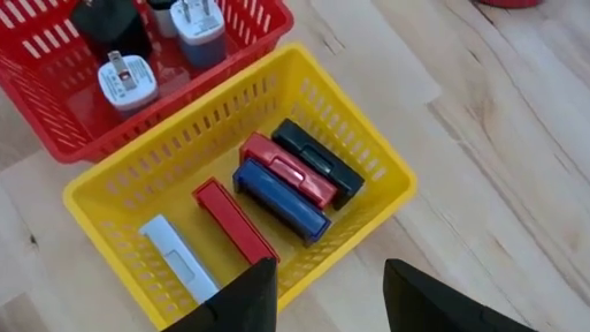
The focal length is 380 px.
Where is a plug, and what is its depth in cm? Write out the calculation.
Location: (198, 19)
Endpoints: (178, 34), (224, 32)
Apparent size = √((224 - 178)² + (34 - 32)²) = 46 px
Real size ≈ 2.9 cm
Depth = focal length × real size / apparent size = 380 × 2.9 / 46 = 24.0 cm
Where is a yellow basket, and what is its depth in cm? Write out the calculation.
Location: (142, 183)
Endpoints: (181, 111), (309, 283)
Apparent size = √((309 - 181)² + (283 - 111)²) = 214 px
Real size ≈ 11.2 cm
Depth = focal length × real size / apparent size = 380 × 11.2 / 214 = 19.9 cm
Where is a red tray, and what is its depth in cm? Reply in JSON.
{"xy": [22, 36], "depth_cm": 22.9}
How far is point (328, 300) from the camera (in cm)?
24.6
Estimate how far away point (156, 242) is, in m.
0.204
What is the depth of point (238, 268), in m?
0.239
